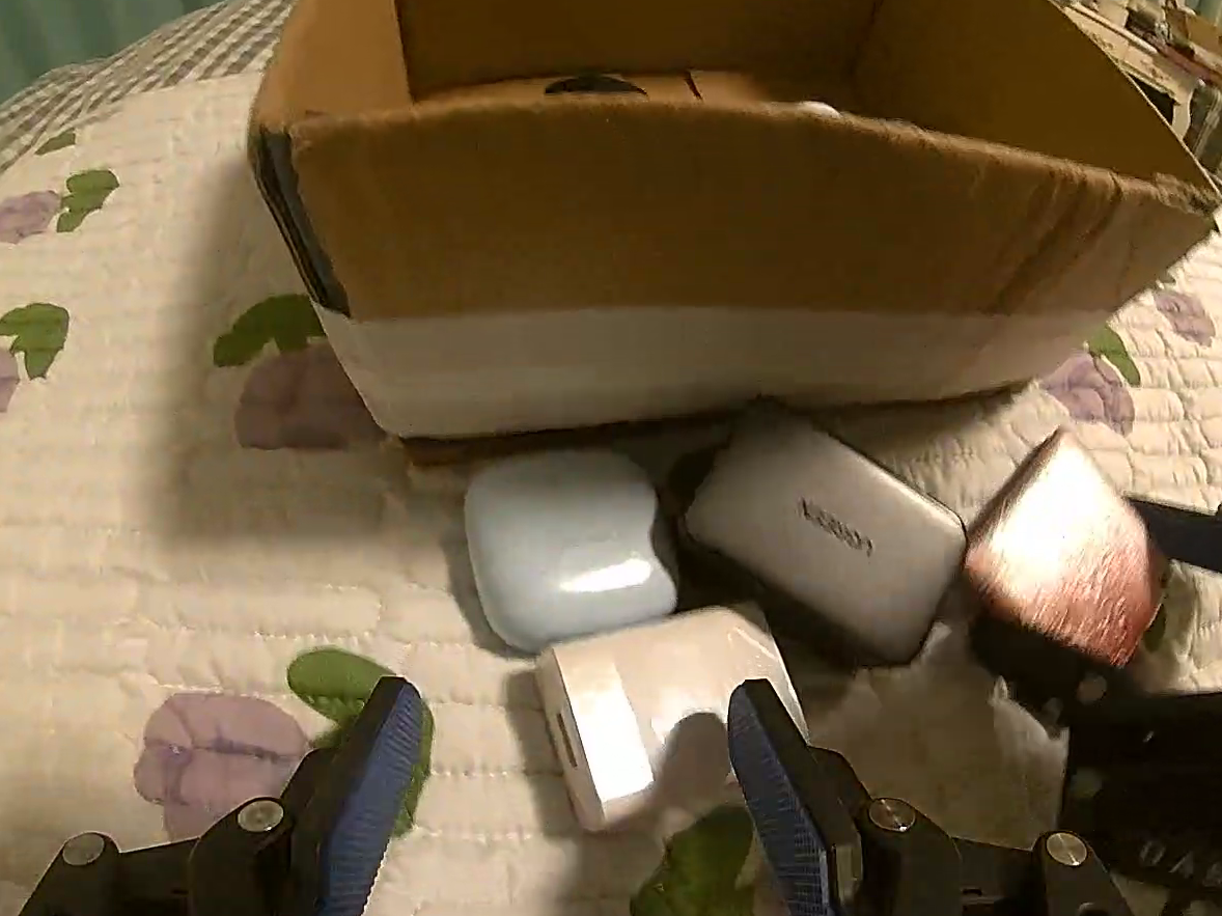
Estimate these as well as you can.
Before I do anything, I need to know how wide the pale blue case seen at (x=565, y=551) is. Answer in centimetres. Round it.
4 cm
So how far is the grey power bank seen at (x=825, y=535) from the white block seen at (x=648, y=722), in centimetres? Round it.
5 cm
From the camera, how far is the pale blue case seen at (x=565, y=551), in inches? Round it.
5 in
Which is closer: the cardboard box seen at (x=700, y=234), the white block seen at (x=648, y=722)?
the cardboard box
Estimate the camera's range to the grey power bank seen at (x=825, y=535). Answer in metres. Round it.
0.13 m
